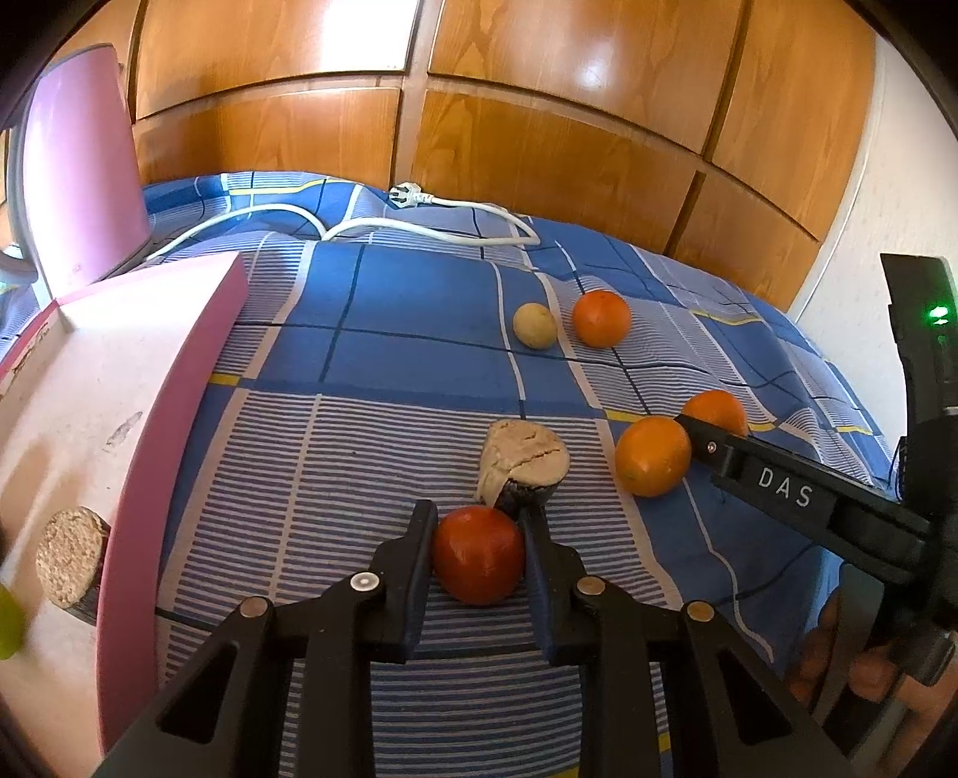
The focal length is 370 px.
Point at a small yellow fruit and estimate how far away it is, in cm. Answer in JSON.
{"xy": [533, 322], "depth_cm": 20.4}
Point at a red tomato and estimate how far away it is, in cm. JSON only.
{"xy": [477, 544], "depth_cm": 9.8}
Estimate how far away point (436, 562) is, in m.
0.10
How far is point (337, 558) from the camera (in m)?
0.11
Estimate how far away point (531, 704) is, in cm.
8.3
